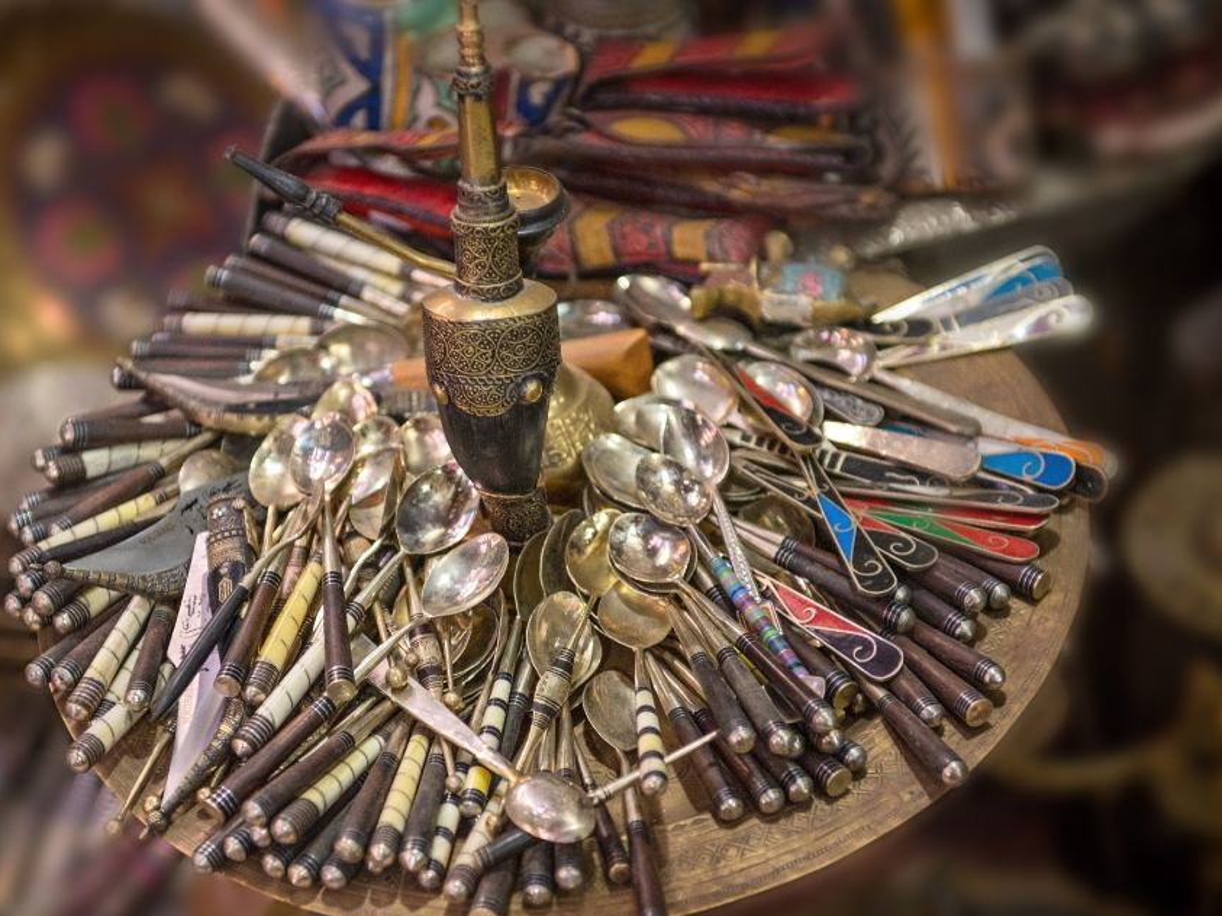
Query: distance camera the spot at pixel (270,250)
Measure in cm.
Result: 112
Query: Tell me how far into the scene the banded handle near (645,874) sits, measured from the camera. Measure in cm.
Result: 79
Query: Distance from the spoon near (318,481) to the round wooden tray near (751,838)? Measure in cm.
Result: 30
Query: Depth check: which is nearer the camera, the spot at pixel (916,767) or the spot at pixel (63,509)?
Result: spot at pixel (916,767)
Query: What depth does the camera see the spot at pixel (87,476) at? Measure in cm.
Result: 98
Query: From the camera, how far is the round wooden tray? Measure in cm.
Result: 81
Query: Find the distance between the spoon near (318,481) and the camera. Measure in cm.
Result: 93
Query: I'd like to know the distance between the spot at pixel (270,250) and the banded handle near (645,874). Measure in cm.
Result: 52
